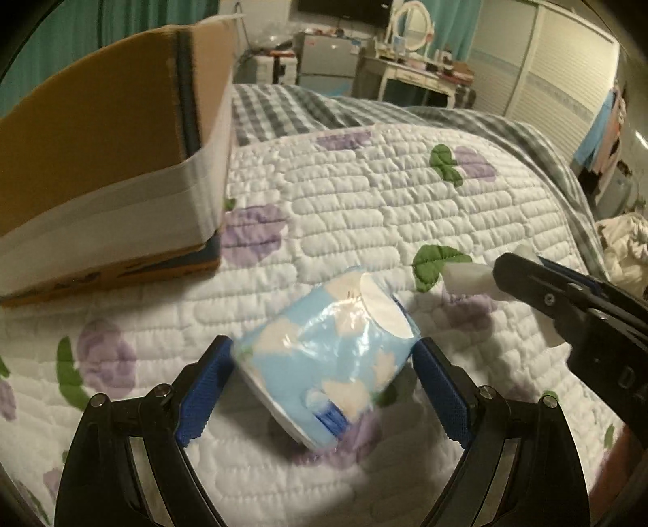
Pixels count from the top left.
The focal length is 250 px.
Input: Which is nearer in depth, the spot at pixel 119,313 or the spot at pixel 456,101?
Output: the spot at pixel 119,313
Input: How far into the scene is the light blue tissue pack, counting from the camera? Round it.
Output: approximately 9 cm
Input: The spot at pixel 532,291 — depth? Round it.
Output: approximately 8 cm
